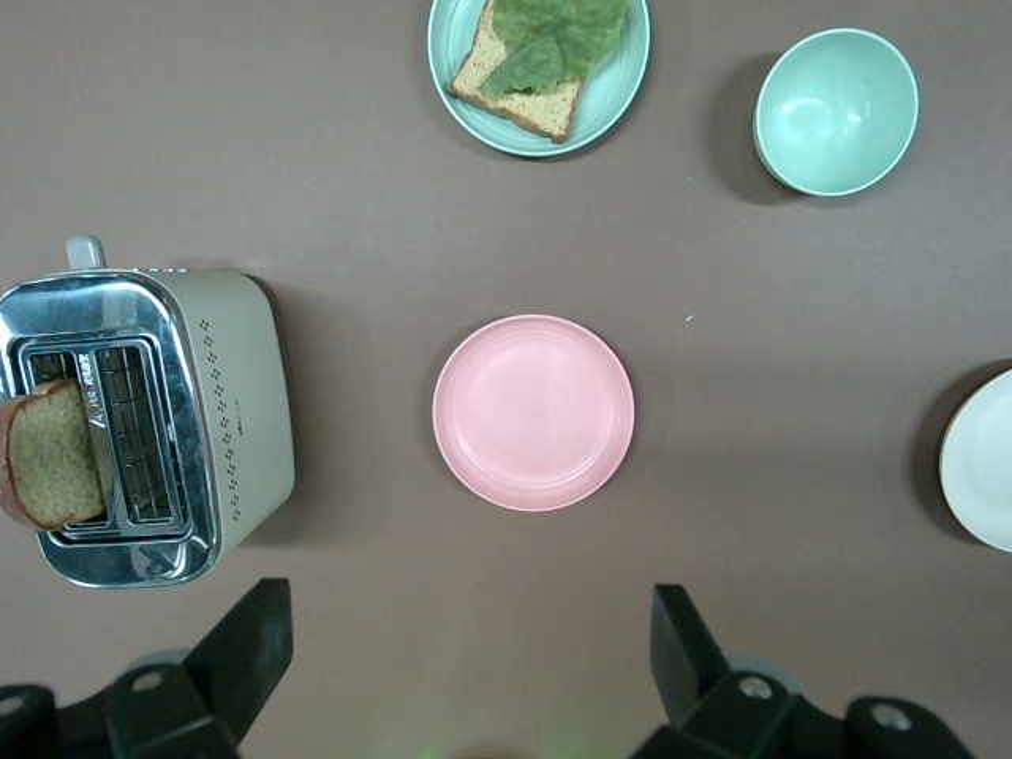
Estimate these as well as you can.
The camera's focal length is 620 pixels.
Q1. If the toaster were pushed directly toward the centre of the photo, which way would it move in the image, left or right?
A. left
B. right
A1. B

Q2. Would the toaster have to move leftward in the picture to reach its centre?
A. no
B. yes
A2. A

